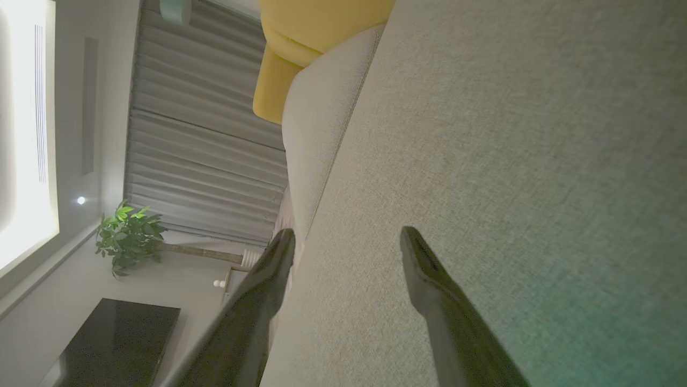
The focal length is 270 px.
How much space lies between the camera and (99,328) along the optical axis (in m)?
2.217

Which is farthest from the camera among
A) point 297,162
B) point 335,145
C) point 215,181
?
point 215,181

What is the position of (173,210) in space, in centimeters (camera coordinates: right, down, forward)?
(-241.0, -5.8, 371.5)

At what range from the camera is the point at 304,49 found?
150.3cm

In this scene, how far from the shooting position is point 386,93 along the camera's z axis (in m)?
0.275

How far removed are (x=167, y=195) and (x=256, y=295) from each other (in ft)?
14.091

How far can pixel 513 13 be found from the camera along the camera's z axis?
0.142 meters

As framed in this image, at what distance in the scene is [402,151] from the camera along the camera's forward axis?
0.212 m

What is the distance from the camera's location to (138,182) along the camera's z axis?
3.468m

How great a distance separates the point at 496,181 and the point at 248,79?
3.754 metres

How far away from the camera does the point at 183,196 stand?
12.039ft

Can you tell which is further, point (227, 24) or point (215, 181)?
point (215, 181)

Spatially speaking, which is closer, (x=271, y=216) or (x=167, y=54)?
(x=167, y=54)

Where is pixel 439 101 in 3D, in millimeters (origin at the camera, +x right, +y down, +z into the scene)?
(67, -80, 185)

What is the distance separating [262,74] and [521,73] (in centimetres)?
284.6

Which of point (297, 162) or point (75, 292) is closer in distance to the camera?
point (297, 162)

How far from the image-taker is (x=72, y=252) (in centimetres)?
283.8

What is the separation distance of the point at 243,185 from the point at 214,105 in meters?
1.094

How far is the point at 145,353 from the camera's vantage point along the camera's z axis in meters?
2.186

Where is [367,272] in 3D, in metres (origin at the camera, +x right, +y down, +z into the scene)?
(0.020, 0.047, 0.216)

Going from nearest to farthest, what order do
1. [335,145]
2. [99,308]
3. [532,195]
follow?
1. [532,195]
2. [335,145]
3. [99,308]

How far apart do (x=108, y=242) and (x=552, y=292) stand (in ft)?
12.791

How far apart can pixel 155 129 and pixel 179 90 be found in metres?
0.583
